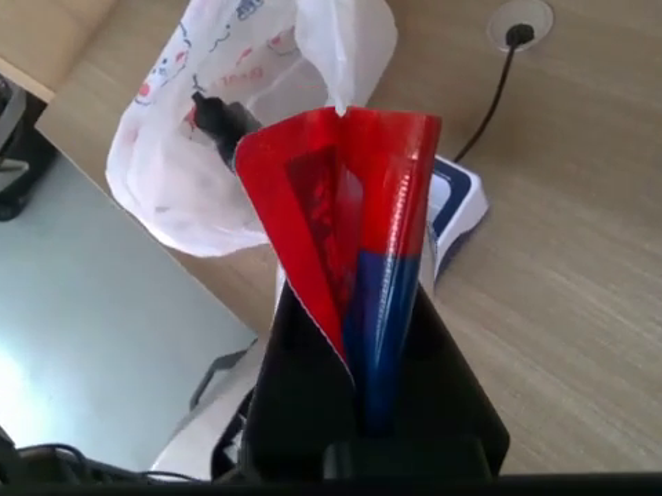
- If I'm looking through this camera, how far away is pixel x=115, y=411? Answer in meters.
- I'd estimate 1.376 meters.
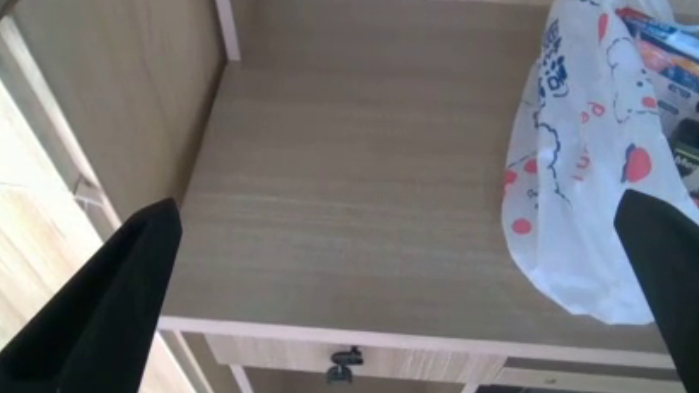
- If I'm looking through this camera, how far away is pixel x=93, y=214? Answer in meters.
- I'd estimate 0.442 meters.
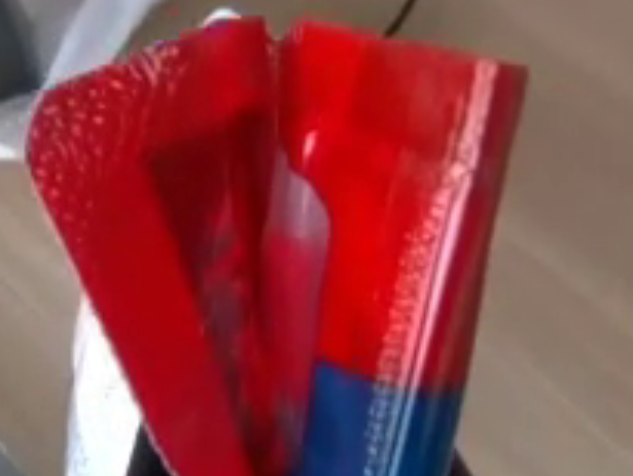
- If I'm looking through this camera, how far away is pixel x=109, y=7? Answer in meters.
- I'd estimate 0.530 meters.
